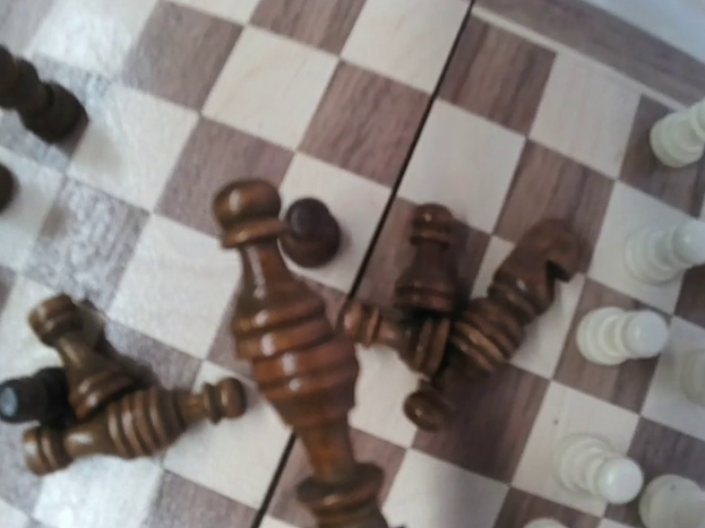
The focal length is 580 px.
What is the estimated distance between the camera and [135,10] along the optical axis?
0.161 meters

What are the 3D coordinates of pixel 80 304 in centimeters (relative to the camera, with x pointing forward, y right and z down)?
(14.9, -7.4, 1.1)

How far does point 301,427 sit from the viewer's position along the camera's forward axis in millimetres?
83

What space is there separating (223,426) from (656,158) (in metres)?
0.146

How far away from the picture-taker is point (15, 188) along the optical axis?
15.3 centimetres

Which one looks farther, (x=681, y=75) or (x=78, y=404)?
(x=681, y=75)

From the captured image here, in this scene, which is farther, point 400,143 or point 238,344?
point 400,143

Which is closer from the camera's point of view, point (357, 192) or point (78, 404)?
point (78, 404)

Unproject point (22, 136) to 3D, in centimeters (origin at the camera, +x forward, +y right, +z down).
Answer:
(15.5, -9.8, -3.8)

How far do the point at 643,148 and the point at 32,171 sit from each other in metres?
0.181

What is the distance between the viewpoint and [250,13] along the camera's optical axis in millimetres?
161

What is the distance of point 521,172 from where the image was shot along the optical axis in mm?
158

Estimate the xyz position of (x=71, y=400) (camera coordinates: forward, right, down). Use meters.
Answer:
(0.131, -0.069, 0.034)

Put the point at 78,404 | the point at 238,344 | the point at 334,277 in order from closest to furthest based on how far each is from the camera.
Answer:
the point at 238,344 < the point at 78,404 < the point at 334,277

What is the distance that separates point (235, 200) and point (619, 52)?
0.462ft

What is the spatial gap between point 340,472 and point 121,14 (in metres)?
0.149

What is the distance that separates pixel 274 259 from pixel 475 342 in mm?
67

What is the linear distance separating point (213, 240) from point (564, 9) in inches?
5.02

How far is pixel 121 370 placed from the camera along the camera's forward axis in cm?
13.9

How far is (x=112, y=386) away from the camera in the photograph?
13.3 cm

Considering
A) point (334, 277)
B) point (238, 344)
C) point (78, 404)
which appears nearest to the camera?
point (238, 344)

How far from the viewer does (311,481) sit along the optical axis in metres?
0.086

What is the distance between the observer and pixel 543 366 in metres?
0.151
